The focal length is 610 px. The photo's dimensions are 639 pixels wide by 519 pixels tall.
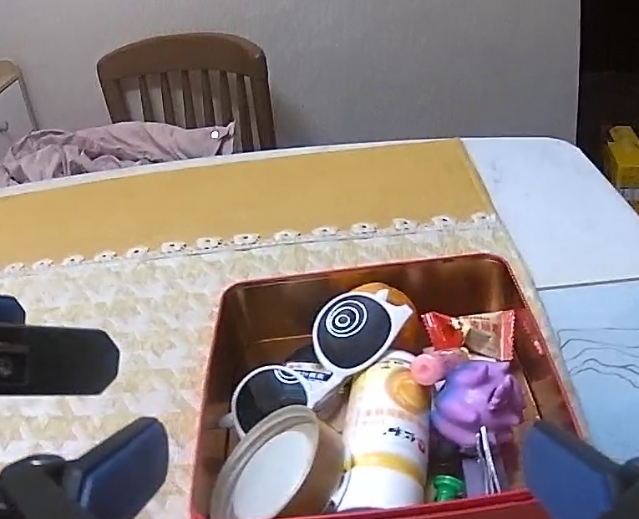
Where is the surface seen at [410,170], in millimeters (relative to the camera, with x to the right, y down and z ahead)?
(93, -91, 631)

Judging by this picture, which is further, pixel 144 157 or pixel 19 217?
pixel 144 157

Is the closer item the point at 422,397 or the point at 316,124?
the point at 422,397

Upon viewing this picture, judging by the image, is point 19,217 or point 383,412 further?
point 19,217

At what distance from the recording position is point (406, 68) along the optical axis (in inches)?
52.57

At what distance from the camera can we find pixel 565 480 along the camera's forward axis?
0.341ft

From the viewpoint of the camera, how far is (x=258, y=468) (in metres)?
0.304

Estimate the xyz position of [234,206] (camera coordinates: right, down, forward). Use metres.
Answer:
(-0.085, -0.053, 0.619)

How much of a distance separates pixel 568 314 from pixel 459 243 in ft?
0.392

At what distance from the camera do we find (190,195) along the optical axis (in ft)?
2.130

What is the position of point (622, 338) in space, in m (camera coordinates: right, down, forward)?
(0.213, 0.055, 0.399)

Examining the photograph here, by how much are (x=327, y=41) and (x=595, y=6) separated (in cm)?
202.4

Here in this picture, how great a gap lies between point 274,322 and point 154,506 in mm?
146

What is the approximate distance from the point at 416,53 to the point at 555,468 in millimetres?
1315

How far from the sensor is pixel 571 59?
1312 millimetres

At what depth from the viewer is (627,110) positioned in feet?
7.980

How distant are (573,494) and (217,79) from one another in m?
1.258

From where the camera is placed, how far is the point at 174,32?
1288 millimetres

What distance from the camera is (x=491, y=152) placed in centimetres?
65.2

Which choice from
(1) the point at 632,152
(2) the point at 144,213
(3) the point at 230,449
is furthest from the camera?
(1) the point at 632,152

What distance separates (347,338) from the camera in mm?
344

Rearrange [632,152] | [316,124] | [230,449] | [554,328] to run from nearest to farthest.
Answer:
1. [230,449]
2. [554,328]
3. [316,124]
4. [632,152]

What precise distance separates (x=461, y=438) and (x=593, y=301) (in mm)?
197
